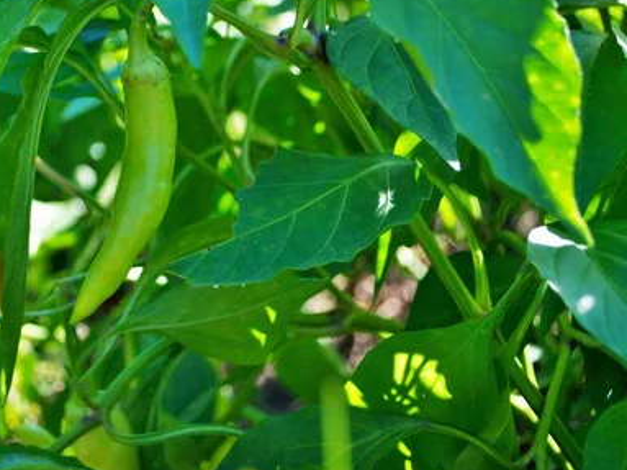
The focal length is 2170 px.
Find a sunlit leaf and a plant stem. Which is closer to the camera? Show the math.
Sunlit leaf: at (487, 54), depth ≈ 68.8 cm
Plant stem: at (416, 221), depth ≈ 85.6 cm
Comparison: 68.8 < 85.6
Answer: sunlit leaf
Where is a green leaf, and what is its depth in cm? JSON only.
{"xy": [22, 176], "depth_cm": 79.0}
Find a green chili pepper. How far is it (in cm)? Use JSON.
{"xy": [136, 171], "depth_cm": 81.1}
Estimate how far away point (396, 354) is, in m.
0.866
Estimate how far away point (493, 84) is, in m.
0.683
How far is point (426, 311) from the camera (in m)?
0.952
